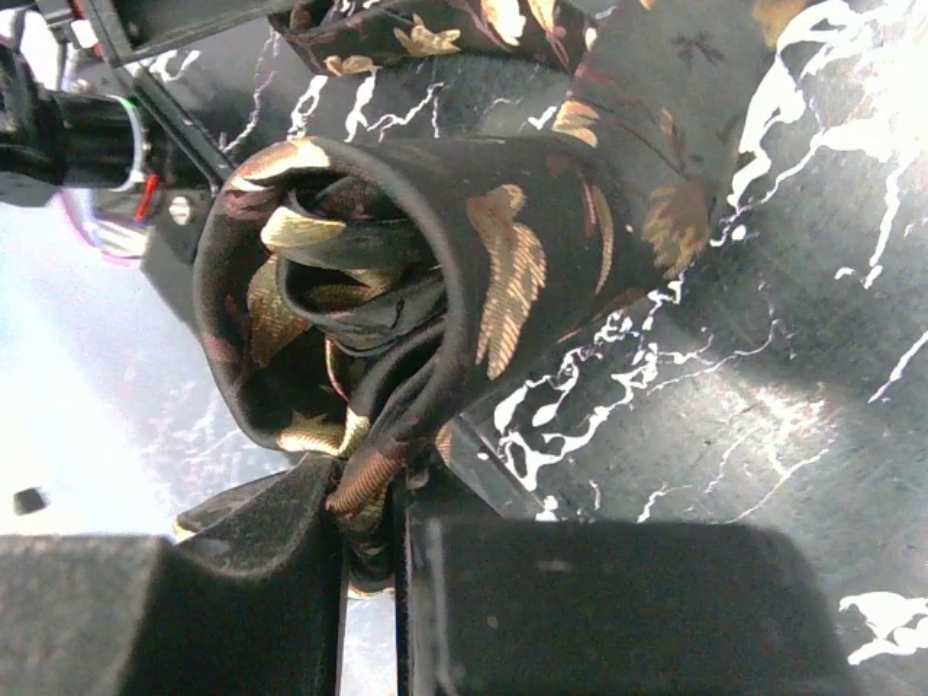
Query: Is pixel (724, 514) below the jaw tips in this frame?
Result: yes
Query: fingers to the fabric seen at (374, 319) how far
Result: 0.039 metres
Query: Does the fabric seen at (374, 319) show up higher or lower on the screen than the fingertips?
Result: higher
